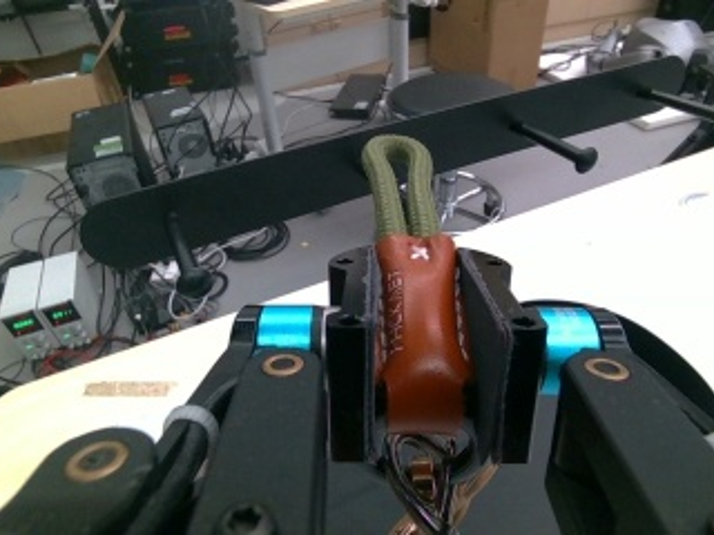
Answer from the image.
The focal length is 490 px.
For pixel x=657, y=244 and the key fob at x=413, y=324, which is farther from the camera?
Pixel x=657, y=244
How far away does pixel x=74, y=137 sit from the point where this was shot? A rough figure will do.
Around 1.36 m
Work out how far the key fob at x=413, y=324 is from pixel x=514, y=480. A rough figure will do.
Around 0.22 m
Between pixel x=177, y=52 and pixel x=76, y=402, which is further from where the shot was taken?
Pixel x=177, y=52
